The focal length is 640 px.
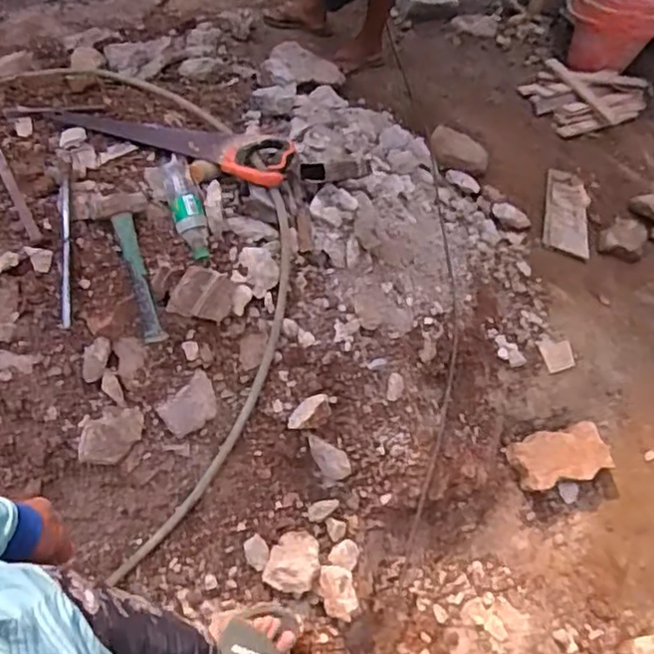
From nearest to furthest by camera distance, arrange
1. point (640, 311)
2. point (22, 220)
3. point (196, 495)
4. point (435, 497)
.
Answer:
point (22, 220), point (196, 495), point (435, 497), point (640, 311)

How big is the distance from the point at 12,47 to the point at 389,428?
1824 mm

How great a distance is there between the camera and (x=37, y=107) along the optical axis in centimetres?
130.1

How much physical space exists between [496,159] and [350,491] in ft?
3.681

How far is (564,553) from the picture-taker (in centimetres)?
156.2

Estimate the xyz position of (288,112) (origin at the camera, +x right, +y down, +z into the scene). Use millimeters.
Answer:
(-109, -572, 1669)

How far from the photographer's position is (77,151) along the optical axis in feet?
3.956

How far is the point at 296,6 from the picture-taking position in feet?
7.302

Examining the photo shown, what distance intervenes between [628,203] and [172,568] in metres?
1.628

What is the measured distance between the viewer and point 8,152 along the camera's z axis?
1196 mm

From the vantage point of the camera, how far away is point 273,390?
1282mm

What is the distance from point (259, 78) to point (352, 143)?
42.0 centimetres

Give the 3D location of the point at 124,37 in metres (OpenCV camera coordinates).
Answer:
(-0.708, -1.013, 2.096)

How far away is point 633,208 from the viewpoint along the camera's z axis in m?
1.992

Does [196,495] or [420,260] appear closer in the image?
[196,495]

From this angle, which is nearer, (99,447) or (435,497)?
(99,447)

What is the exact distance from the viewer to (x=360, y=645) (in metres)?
1.376

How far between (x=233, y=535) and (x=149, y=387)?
0.350 meters

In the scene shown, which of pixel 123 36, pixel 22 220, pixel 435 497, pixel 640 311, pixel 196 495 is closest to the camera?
pixel 22 220

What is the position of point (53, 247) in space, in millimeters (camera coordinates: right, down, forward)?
(-497, -144, 1092)

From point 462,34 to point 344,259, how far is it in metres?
1.376

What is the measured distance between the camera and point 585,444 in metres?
1.549

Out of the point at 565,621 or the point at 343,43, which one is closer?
the point at 565,621
